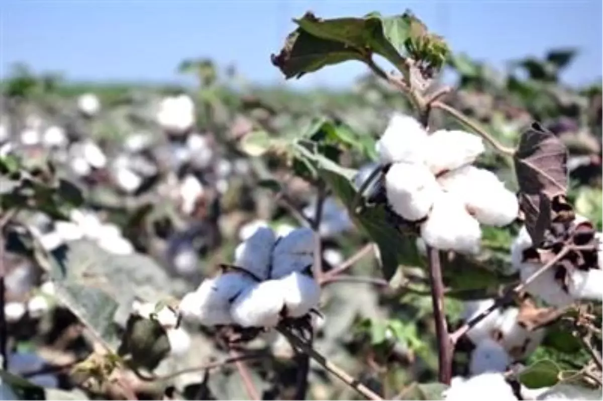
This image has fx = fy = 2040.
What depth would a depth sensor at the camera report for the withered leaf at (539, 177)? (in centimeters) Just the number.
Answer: 103.9
